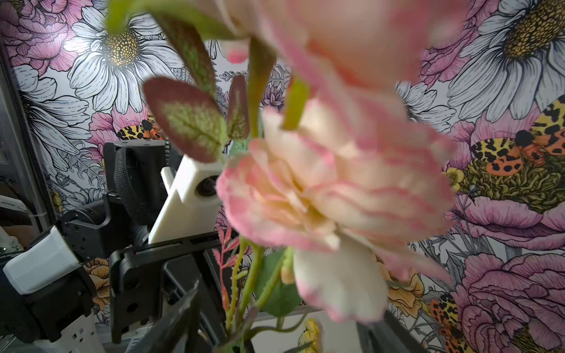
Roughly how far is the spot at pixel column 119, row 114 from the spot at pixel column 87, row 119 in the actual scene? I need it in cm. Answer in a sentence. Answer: The distance of the spot at pixel column 119, row 114 from the spot at pixel column 87, row 119 is about 7.6 cm.
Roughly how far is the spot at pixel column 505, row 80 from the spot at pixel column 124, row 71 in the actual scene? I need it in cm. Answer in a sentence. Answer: The distance of the spot at pixel column 505, row 80 from the spot at pixel column 124, row 71 is about 84.6 cm.
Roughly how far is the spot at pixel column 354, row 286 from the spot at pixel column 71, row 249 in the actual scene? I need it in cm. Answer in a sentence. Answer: The distance of the spot at pixel column 354, row 286 from the spot at pixel column 71, row 249 is about 34.3 cm.
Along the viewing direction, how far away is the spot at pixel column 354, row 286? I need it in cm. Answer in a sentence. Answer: The spot at pixel column 354, row 286 has a depth from the camera of 5.6 cm.
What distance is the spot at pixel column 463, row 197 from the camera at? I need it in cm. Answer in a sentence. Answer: The z-distance from the camera to the spot at pixel column 463, row 197 is 45.4 cm.
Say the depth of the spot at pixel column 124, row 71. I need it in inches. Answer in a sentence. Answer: The camera sees the spot at pixel column 124, row 71 at a depth of 19.9 in.
